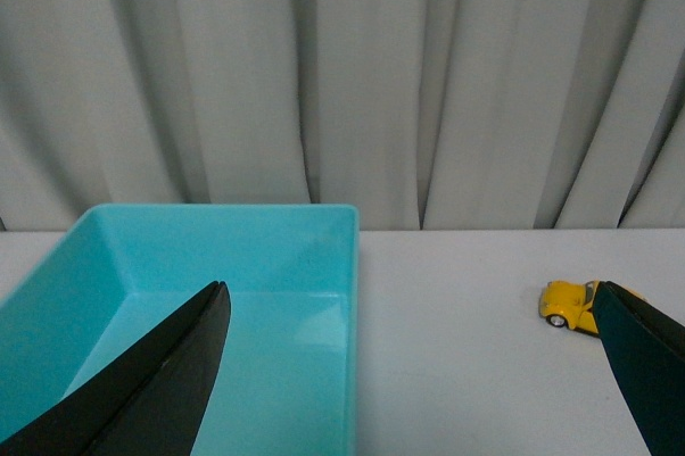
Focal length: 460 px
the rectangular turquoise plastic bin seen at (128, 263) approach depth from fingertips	262 millimeters.
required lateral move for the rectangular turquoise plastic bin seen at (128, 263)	Left.
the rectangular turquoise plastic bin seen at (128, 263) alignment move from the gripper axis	234 millimeters left and 208 millimeters down.
